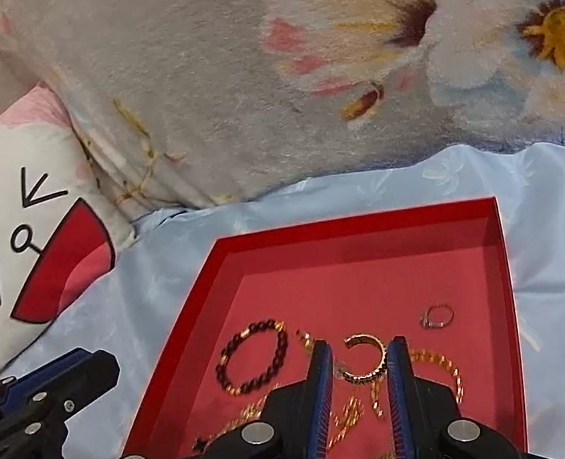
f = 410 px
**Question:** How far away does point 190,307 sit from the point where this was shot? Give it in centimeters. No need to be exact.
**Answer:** 33 cm

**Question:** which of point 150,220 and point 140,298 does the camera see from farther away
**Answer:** Point 150,220

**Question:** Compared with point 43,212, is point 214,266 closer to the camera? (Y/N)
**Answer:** Y

